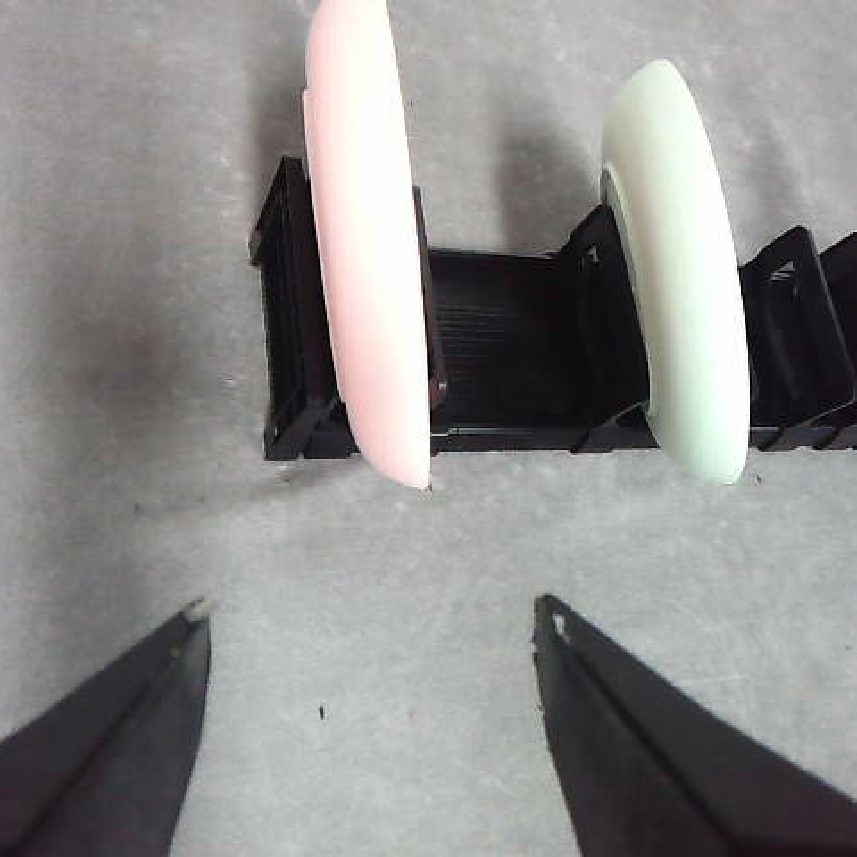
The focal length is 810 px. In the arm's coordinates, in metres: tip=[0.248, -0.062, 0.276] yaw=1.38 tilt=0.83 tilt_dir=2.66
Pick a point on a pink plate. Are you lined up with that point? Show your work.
Pink plate: at (372, 234)
Going straight down, the gripper lands at: (195, 740)
Error right in the picture ≈ 0.023 m
Error up in the picture ≈ 0.136 m
Picture right, in the arm's axes = (cos(yaw), sin(yaw)) = (cos(1.38), sin(1.38)) = (0.190, 0.982)
Picture up, in the arm's axes = (-sin(yaw), cos(yaw)) = (-0.982, 0.190)
Move = error right × picture right + error up × picture up = 0.023 × (0.190, 0.982) + 0.136 × (-0.982, 0.190) = (-0.129, 0.048) m
New position = tip + move = (0.248, -0.062) + (-0.129, 0.048) = (0.119, -0.014) m
Distance to move = √((-0.129)² + 0.048²) = 0.138 m
Lined up (within 0.02 m)? 0.138 ≥ 0.02, so no
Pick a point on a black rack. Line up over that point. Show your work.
Black rack: at (506, 340)
Going straight down, the gripper lands at: (195, 740)
Error right in the picture ≈ 0.151 m
Error up in the picture ≈ 0.210 m
Picture right, in the arm's axes = (cos(yaw), sin(yaw)) = (cos(1.38), sin(1.38)) = (0.190, 0.982)
Picture up, in the arm's axes = (-sin(yaw), cos(yaw)) = (-0.982, 0.190)
Move = error right × picture right + error up × picture up = 0.151 × (0.190, 0.982) + 0.210 × (-0.982, 0.190) = (-0.178, 0.188) m
New position = tip + move = (0.248, -0.062) + (-0.178, 0.188) = (0.070, 0.126) m
Distance to move = √((-0.178)² + 0.188²) = 0.259 m
Lined up to begin with (within 0.02 m)? 0.259 ≥ 0.02, so no
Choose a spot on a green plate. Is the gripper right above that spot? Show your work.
Green plate: at (675, 266)
Going straight down, the gripper lands at: (195, 740)
Error right in the picture ≈ 0.148 m
Error up in the picture ≈ 0.161 m
Picture right, in the arm's axes = (cos(yaw), sin(yaw)) = (cos(1.38), sin(1.38)) = (0.190, 0.982)
Picture up, in the arm's axes = (-sin(yaw), cos(yaw)) = (-0.982, 0.190)
Move = error right × picture right + error up × picture up = 0.148 × (0.190, 0.982) + 0.161 × (-0.982, 0.190) = (-0.130, 0.176) m
New position = tip + move = (0.248, -0.062) + (-0.130, 0.176) = (0.118, 0.114) m
Distance to move = √((-0.130)² + 0.176²) = 0.219 m
Lined up (within 0.02 m)? 0.219 ≥ 0.02, so no
